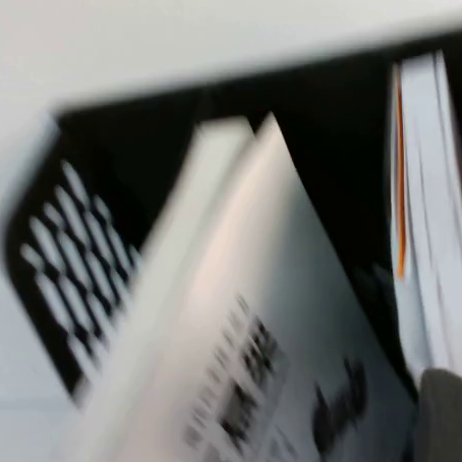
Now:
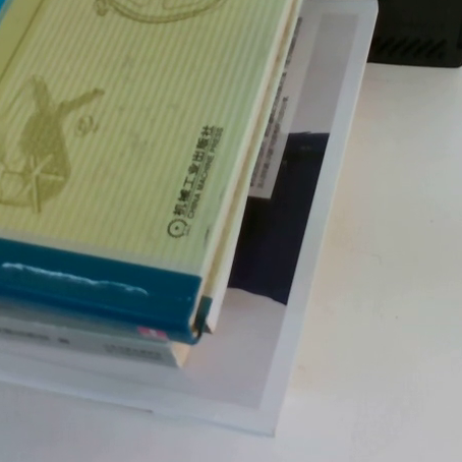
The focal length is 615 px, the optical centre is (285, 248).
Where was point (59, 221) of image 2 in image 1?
out of view
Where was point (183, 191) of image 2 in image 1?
out of view
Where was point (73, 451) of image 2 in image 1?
out of view
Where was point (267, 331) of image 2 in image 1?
out of view
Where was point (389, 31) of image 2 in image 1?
out of view
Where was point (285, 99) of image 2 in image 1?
out of view
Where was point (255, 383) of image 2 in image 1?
out of view
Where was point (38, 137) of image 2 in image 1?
out of view
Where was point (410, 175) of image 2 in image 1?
out of view
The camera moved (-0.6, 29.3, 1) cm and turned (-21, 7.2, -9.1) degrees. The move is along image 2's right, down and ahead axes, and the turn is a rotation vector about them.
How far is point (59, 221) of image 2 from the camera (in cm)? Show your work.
Match in image 1: out of view, so can't triangulate
Depth by eye ≈ 20.7 cm
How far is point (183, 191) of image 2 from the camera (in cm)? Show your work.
Match in image 1: out of view, so can't triangulate
Depth by eye ≈ 20.7 cm
